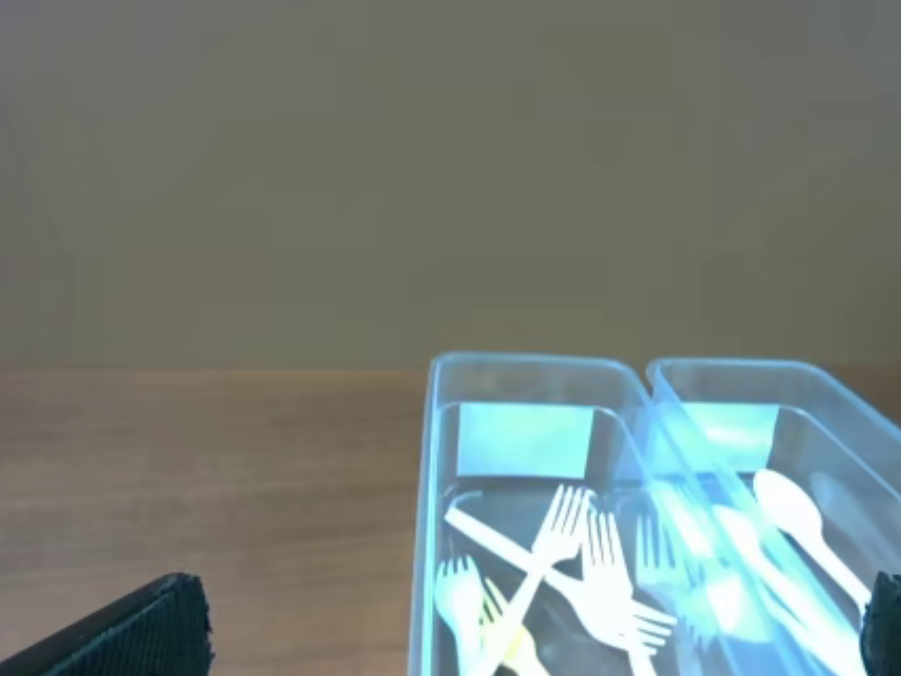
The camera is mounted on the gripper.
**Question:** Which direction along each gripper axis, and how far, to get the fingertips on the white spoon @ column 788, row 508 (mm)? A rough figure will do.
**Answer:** In the gripper's own frame, the offset from the fingertips to the white spoon @ column 788, row 508 is 173 mm right, 228 mm down and 316 mm forward.

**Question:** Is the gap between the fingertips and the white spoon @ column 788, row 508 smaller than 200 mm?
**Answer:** No.

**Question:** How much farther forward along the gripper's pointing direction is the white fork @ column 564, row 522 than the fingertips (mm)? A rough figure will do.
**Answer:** The forward offset of the white fork @ column 564, row 522 from the gripper's fingertips along the gripper's axis is 287 mm.

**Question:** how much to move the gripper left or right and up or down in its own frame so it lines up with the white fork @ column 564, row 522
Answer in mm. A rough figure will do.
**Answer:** In the tool frame, pointing the fingers straight at the white fork @ column 564, row 522 calls for a shift of 16 mm right and 218 mm down.

